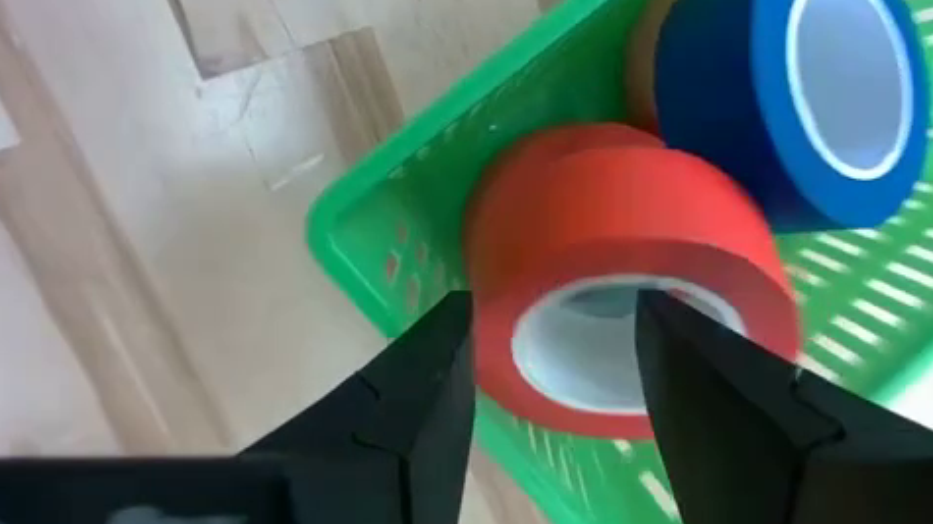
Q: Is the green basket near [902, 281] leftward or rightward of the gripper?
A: right
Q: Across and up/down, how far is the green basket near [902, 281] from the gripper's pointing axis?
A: right by 103 mm / down by 26 mm
